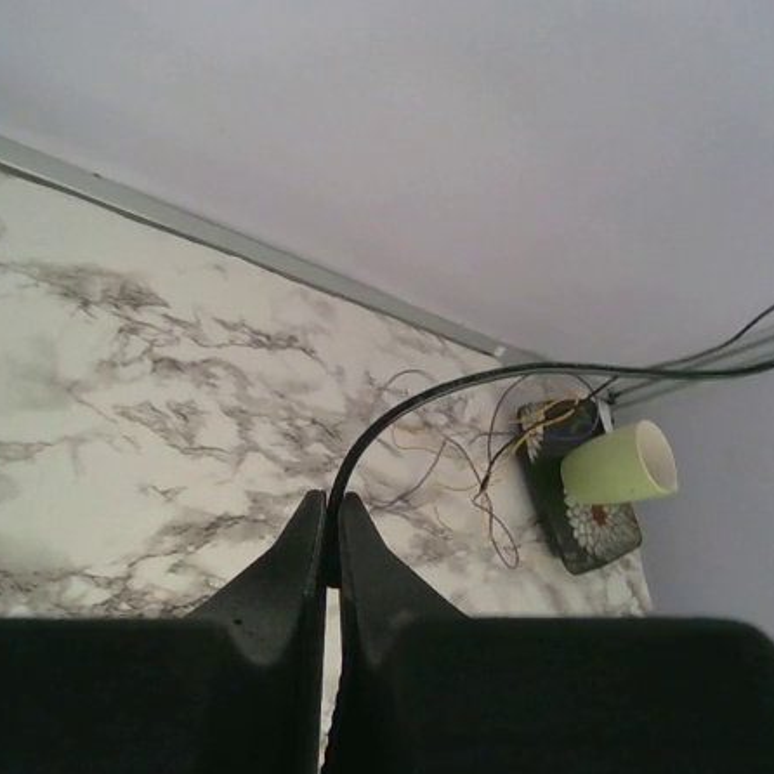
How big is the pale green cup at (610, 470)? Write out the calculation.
Real span ≈ 12.2 cm
Edge pixels: (564, 485), (672, 452)
Apparent span = √((672 − 564)² + (485 − 452)²) = 113 px
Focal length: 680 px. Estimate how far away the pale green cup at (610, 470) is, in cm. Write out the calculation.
Depth = focal length × real span ÷ apparent span = 680 × 12.2 ÷ 113 = 73.4 cm
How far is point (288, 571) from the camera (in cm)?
9.7
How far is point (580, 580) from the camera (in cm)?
76.7
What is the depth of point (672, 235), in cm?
66.2
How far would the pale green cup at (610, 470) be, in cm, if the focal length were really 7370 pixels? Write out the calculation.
Depth = focal length × real span ÷ apparent span = 7370 × 12.2 ÷ 113 = 795.7 cm
